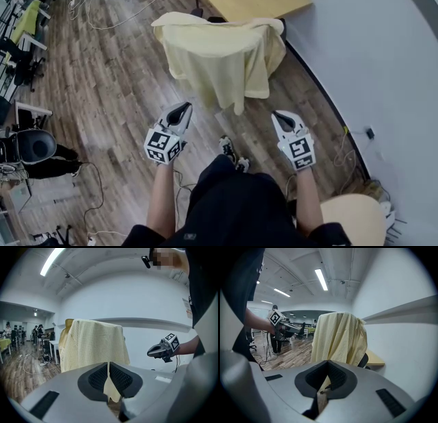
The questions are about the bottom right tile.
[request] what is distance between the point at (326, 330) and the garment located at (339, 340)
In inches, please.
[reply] About 3.3 in
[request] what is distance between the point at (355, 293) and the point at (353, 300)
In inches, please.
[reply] About 18.5 in
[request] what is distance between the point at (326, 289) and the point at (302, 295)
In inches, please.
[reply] About 111.4 in
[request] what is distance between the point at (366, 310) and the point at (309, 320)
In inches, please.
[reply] About 185.7 in
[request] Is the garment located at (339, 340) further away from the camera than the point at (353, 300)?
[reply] No
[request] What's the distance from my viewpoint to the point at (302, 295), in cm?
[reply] About 339.6 cm
